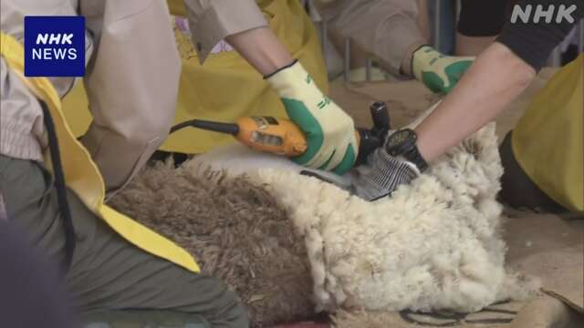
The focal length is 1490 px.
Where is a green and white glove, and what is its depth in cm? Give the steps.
Location: (317, 120)
Endpoints: (283, 67), (348, 170)
Size in pixels = sqrt((348 - 283)^2 + (170 - 67)^2) = 122 px
Actual size ≈ 19.0 cm
Depth = focal length * actual size / size in pixels = 1490 * 19.0 / 122 = 232.0 cm
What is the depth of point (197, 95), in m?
2.743
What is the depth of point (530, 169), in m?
2.662
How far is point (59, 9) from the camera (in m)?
1.866
